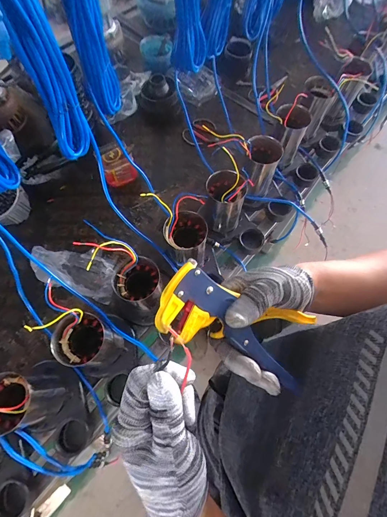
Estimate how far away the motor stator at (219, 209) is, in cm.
67.5
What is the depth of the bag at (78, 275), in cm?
69.6
